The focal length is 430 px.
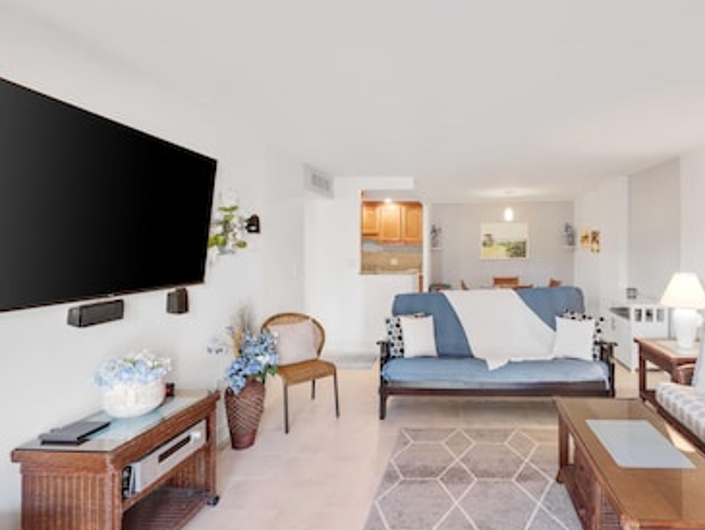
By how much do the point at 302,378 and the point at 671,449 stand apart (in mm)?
2477

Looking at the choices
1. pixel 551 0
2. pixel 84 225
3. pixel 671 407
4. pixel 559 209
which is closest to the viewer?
pixel 551 0

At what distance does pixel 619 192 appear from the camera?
478cm

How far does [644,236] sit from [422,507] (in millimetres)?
3964

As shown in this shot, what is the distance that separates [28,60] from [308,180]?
2.73 m

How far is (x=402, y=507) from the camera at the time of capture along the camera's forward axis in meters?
2.33

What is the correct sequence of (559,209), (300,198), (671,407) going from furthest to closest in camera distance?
1. (559,209)
2. (300,198)
3. (671,407)

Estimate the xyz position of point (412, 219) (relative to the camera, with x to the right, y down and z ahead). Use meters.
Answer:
(1.16, -0.81, 7.38)

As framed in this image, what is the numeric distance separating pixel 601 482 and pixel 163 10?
2489 mm

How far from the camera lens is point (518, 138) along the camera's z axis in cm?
321

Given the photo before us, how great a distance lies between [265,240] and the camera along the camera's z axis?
3.72 m

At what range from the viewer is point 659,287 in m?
3.97

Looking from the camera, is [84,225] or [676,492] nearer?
[676,492]

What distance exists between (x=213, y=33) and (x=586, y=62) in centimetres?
168

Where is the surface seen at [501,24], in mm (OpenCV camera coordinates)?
(612, -971, 1579)

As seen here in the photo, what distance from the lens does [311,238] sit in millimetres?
5859

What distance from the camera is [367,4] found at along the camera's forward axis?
1.56 metres

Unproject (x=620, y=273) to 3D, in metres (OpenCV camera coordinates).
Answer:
(3.47, 0.12, 4.83)

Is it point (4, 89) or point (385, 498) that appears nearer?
point (4, 89)

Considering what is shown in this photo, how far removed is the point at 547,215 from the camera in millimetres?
7366

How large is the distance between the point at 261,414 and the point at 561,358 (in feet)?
7.84

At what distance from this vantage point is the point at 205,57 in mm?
2177

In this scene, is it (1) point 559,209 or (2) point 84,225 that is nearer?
(2) point 84,225
